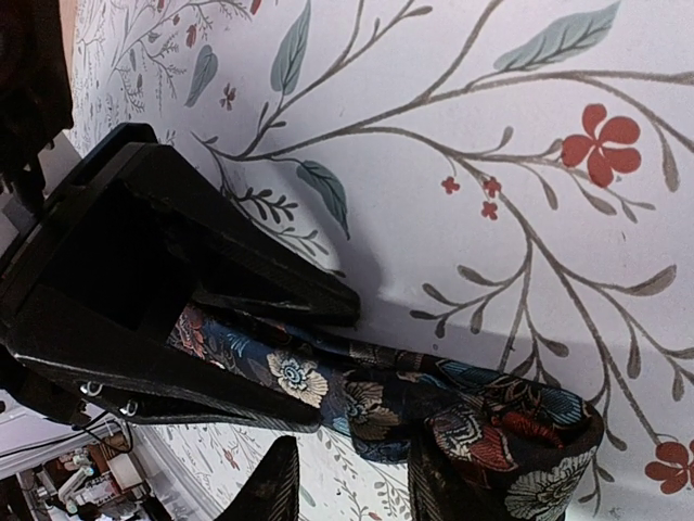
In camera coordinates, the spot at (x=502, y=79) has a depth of 7cm.
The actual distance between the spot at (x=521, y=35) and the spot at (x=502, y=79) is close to 1cm.
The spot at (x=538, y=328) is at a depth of 7cm.
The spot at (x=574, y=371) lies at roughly 7cm from the camera.
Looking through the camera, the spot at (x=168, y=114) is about 17cm away.
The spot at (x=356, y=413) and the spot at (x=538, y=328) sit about 5cm from each other.
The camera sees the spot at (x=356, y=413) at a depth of 9cm.
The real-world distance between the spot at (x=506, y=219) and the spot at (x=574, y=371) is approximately 4cm.
